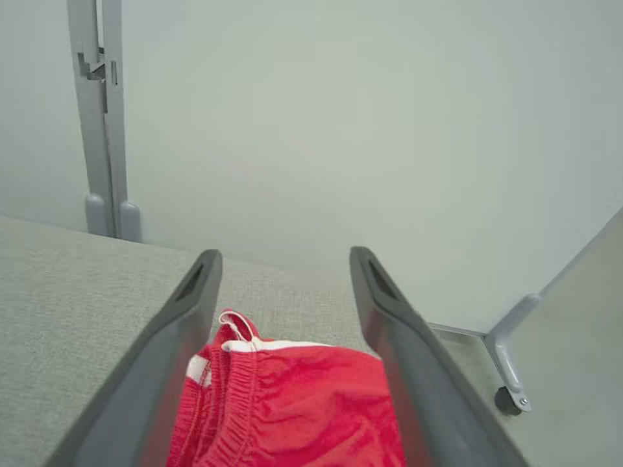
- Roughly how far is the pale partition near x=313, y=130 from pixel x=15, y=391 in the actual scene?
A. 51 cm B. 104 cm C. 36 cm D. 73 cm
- A. 51 cm
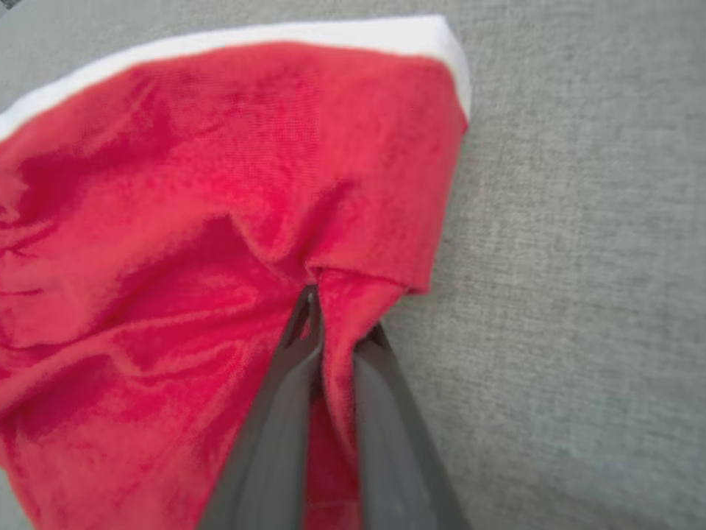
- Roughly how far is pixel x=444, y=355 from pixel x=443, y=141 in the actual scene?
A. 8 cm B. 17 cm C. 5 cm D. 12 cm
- C. 5 cm
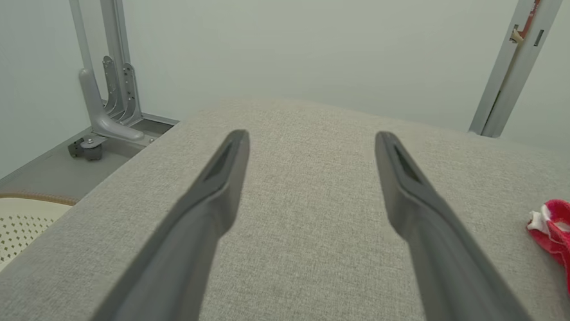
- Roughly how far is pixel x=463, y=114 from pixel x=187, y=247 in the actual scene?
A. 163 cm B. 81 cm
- B. 81 cm
